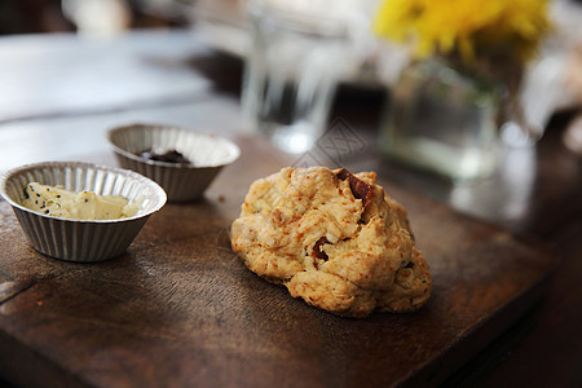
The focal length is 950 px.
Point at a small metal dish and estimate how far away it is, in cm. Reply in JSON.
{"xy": [173, 172], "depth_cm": 44.4}
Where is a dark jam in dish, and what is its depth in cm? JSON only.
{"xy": [164, 157], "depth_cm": 44.9}
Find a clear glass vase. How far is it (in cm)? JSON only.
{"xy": [442, 122], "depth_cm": 61.5}
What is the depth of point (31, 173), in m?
0.403
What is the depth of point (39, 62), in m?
0.648
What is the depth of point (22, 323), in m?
0.349
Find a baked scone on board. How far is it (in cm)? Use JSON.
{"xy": [331, 242], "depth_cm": 40.0}
